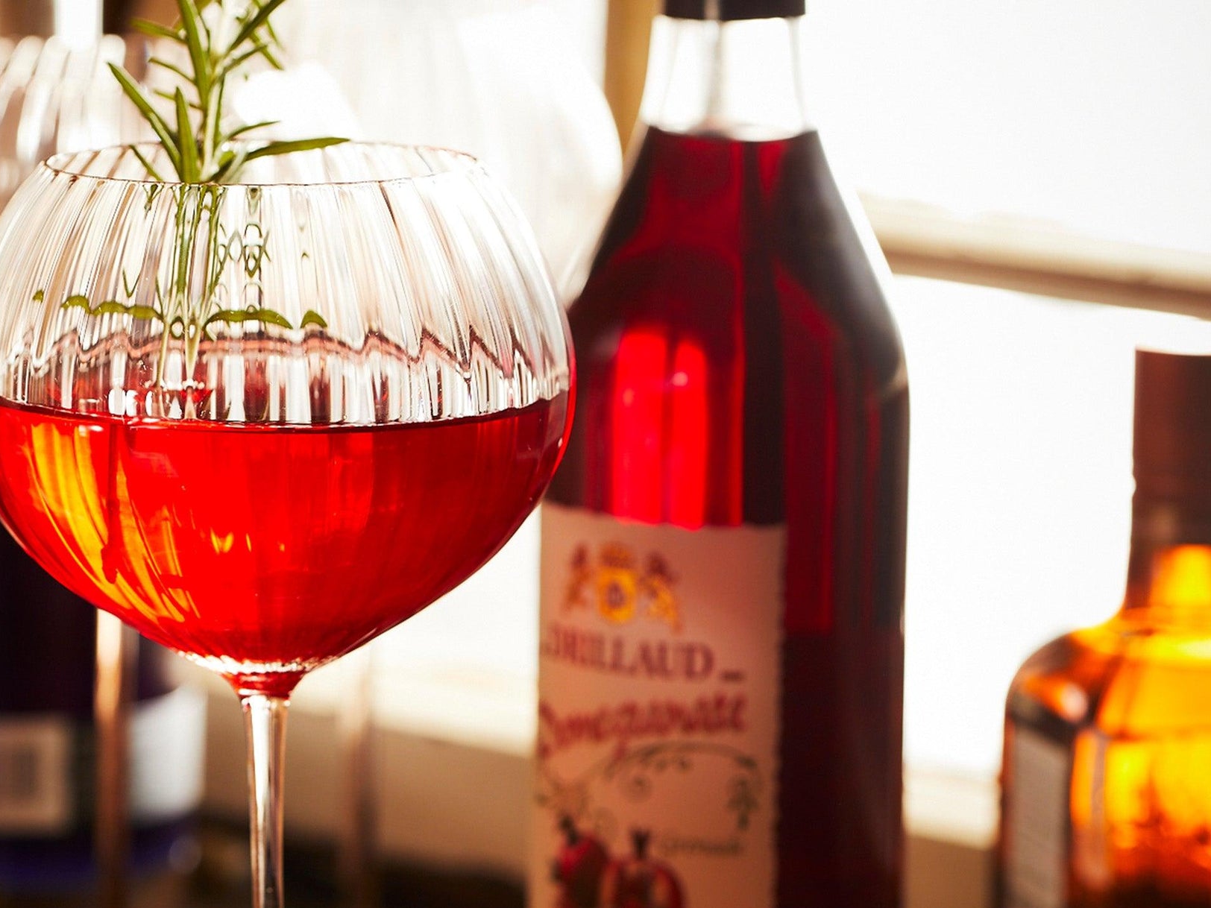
The nearer to the camera, of the bottle label at 657,792 and the ribbed wine glass at 269,492, is the ribbed wine glass.
The estimated depth of the dark liquid at 836,495 from the camera is 815 mm.
The image puts the glass rim at 135,150 at a depth of 717 mm.
The real-world distance between the dark liquid at 836,495 and the bottle label at 657,792 is approximately 74 mm.
The 3D distance between the glass rim at 135,150 and the ribbed wine glass at 269,492 comes to 89 mm.
The actual distance between the spot at 1172,827 and the spot at 251,668 is close to 324 mm.
